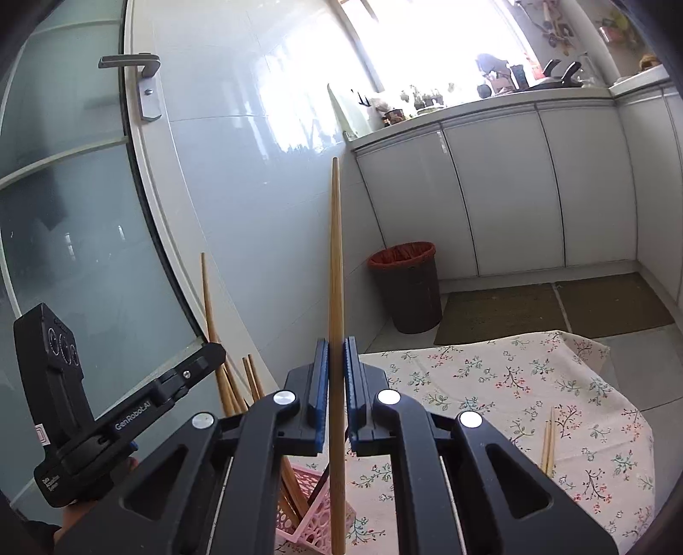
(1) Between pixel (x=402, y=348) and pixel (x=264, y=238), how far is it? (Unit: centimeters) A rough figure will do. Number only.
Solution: 62
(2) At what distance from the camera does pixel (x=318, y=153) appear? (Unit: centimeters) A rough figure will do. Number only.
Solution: 86
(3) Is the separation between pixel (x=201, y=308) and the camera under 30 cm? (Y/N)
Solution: N
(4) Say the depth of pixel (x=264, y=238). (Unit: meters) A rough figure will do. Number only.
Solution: 0.65
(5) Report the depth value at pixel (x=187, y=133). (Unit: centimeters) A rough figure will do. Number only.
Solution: 47
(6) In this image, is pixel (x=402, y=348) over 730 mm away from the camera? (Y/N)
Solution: Y
